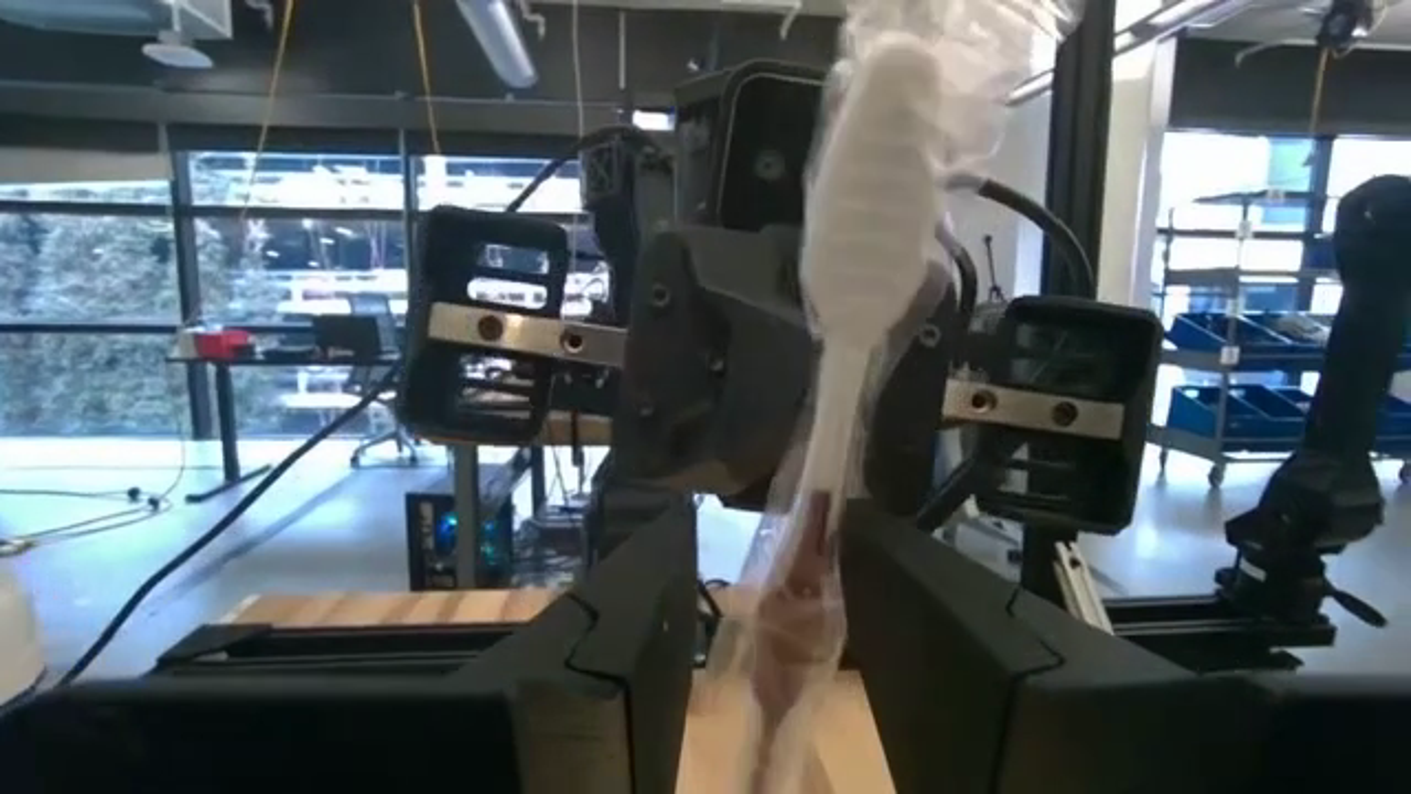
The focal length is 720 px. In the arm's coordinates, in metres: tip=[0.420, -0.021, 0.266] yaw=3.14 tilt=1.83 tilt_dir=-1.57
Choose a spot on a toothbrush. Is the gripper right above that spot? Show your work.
Toothbrush: pixel (874, 201)
Spot straight below the gripper: (773, 638)
Offset right in the image ≈ 0.008 m
Offset up in the image ≈ -0.025 m, ignoring height (the point only appears above the landing spot because of the viewpoint)
Image right, in the arm's axes = (cos(yaw), sin(yaw)) = (cos(3.14), sin(3.14)) = (-1.000, 0.002)
Image up, in the arm's axes = (-sin(yaw), cos(yaw)) = (-0.002, -1.000)
Move = offset right · image right + offset up · image up = 0.008 · (-1.000, 0.002) + (-0.025) · (-0.002, -1.000) = (-0.008, 0.025) m
Goal = tip + move = (0.420, -0.021) + (-0.008, 0.025) = (0.412, 0.004) m
Length of the move = √((-0.008)² + 0.025²) = 0.026 m
Lined up (within 0.02 m)? 0.026 ≥ 0.02, so no
